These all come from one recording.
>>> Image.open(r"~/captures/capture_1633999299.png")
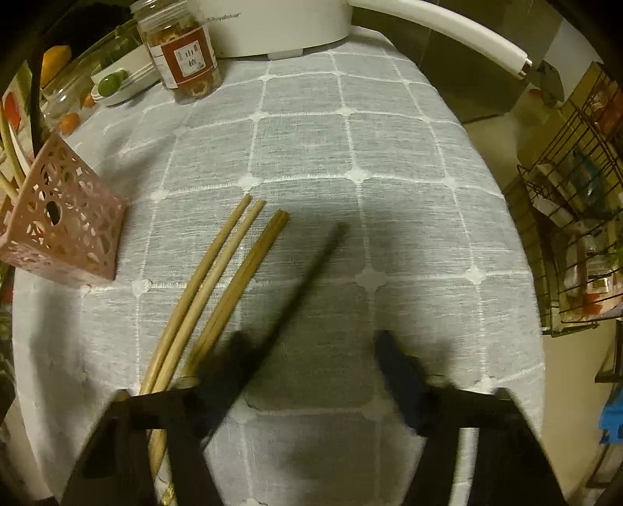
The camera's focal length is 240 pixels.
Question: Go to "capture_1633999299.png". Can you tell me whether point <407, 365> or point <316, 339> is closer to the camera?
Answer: point <407, 365>

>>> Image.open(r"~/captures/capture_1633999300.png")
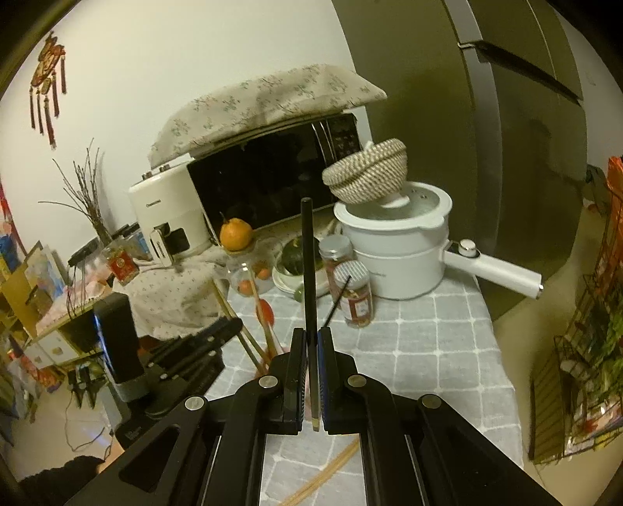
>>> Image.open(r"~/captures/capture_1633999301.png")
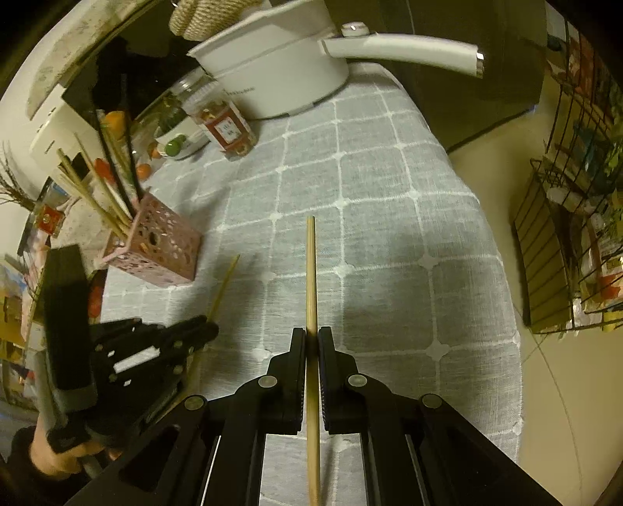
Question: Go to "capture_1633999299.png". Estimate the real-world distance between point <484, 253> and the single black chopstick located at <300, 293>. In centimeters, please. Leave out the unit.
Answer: 12.3

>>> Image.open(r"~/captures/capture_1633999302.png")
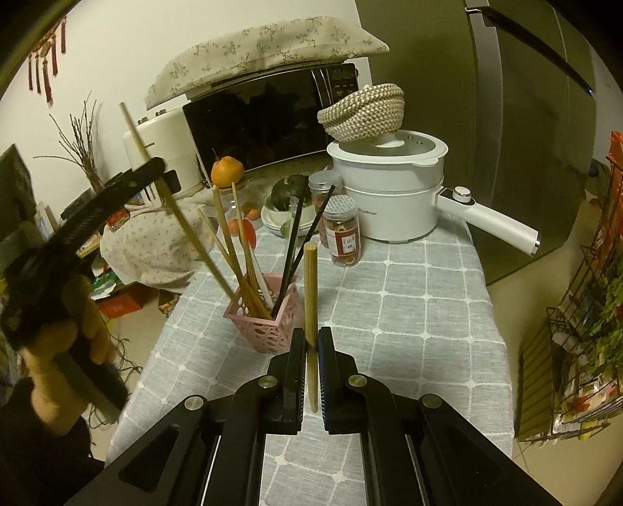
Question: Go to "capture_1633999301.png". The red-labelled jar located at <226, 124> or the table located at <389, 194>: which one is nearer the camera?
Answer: table

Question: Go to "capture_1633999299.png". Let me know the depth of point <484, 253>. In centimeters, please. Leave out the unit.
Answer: 12.9

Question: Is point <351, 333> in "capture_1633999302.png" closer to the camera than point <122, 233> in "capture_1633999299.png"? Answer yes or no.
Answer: no

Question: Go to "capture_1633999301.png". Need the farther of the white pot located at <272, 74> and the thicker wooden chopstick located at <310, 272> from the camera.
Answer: white pot

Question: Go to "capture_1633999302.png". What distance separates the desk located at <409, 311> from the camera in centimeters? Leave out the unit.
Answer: 34.1

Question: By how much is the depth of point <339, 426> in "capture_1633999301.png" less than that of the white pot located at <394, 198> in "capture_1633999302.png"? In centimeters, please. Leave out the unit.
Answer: 30.7

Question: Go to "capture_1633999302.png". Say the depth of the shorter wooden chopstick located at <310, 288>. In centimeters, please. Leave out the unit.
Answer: 10.9

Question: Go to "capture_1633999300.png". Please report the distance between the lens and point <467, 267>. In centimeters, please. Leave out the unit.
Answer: 35.7

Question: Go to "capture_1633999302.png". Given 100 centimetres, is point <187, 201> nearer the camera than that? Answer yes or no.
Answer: yes

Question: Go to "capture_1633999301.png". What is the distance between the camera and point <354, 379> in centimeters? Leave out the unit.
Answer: 7.6

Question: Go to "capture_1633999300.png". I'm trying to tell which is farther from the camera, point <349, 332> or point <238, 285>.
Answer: point <238, 285>

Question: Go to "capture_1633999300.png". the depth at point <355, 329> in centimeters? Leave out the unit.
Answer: 44.0

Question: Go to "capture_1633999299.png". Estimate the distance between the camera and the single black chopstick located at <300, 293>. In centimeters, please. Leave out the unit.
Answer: 12.5

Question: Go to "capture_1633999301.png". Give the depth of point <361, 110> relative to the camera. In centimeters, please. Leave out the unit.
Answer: 26.6

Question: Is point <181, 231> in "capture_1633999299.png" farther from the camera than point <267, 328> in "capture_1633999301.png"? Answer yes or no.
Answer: no

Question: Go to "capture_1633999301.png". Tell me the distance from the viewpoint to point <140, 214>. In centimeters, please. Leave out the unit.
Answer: 18.4

